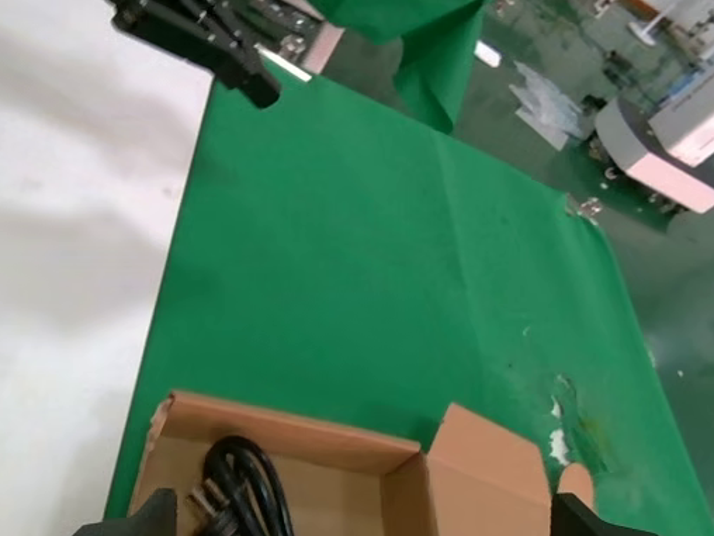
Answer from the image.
the point at column 117, row 391 depth estimate - 0.34 m
which nearer the point at column 578, row 38 vs the box floor at pixel column 350, row 531 - the box floor at pixel column 350, row 531
the box floor at pixel column 350, row 531 / the point at column 683, row 44 distance - 6.20 m
range the point at column 520, row 118 to the point at column 581, row 80 - 1.25 m
the point at column 581, row 80-the point at column 232, row 318 closer to camera - the point at column 232, row 318
